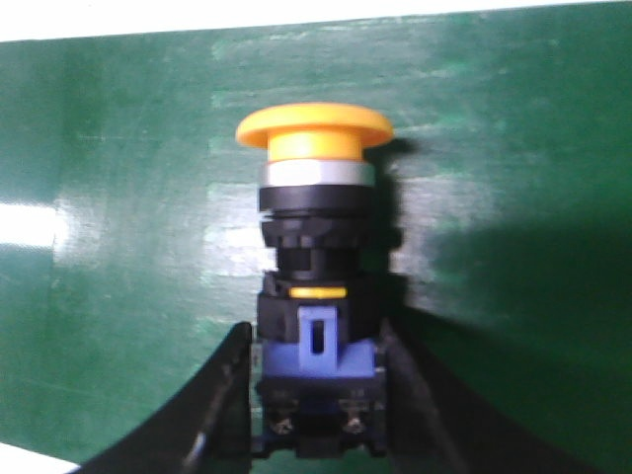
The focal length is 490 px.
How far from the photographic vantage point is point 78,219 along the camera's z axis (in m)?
0.18

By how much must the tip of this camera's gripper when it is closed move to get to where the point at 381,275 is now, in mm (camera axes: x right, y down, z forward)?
(17, -17, 26)

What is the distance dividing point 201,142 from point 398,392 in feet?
0.37

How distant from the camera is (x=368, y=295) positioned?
0.11 m

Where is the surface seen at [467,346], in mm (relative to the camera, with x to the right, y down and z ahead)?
(42, 33, 134)

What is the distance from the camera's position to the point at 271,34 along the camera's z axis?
16.0cm

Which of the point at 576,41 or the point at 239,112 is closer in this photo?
the point at 576,41

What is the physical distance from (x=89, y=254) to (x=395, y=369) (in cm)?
13.0

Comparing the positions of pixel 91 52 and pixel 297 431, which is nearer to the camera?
pixel 297 431

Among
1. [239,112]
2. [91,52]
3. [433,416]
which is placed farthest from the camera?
[91,52]

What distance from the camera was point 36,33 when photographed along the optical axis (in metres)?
0.20

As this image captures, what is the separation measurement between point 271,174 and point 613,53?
3.77 inches

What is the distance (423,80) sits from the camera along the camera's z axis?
14.3 centimetres

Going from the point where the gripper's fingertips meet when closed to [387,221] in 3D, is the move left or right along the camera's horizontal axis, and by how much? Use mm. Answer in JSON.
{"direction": "right", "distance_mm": 19}

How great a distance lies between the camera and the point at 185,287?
16.3cm

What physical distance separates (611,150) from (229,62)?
0.383 feet

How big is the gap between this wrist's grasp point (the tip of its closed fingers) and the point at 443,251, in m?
0.05

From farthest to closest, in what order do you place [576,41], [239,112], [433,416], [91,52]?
[91,52]
[239,112]
[576,41]
[433,416]

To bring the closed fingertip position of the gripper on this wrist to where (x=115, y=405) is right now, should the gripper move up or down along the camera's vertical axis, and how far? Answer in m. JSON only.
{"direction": "down", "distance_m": 0.030}

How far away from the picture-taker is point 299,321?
98 mm

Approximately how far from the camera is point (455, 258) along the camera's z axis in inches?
5.38

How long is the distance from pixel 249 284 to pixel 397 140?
64mm

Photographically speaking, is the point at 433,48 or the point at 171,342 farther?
the point at 171,342

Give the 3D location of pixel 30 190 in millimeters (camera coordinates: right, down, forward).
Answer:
(-108, -14, 187)

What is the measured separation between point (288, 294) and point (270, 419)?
26 mm

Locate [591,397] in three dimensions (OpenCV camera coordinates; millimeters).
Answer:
(70, 43, 124)

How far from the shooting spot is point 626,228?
124mm
